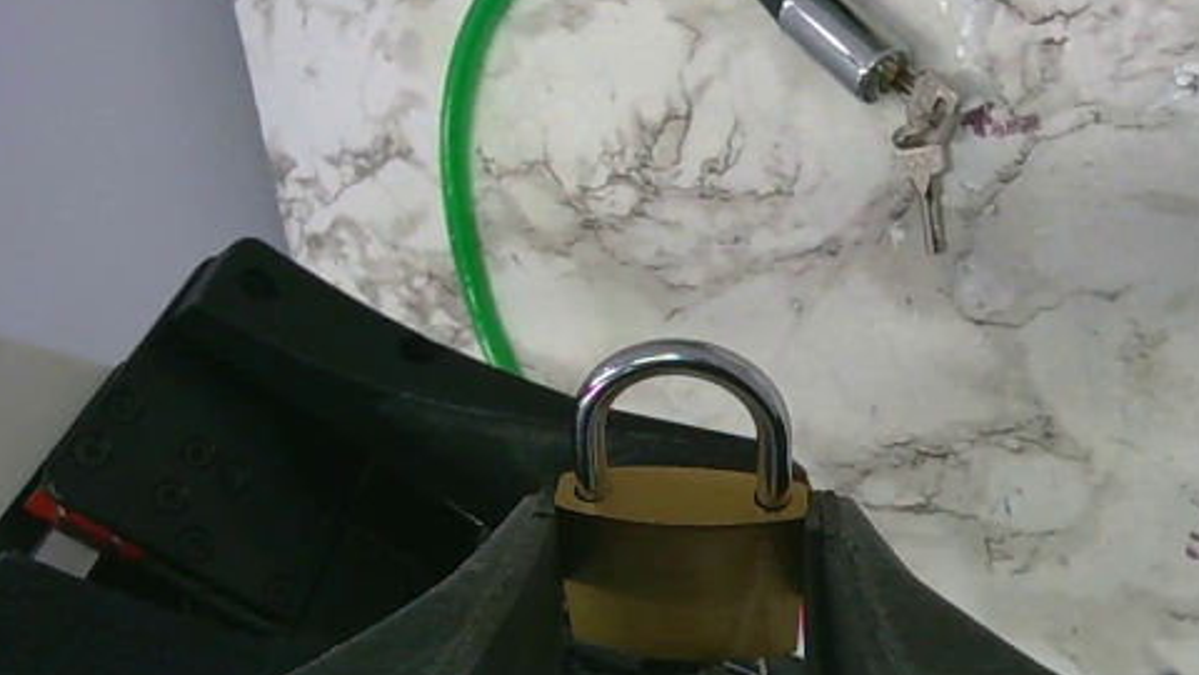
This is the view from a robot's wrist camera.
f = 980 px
width of the brass padlock @ (680, 558) in scene ... 3.6 cm.
farther of the small key @ (920, 161) and the brass padlock @ (680, 558) ... The small key.
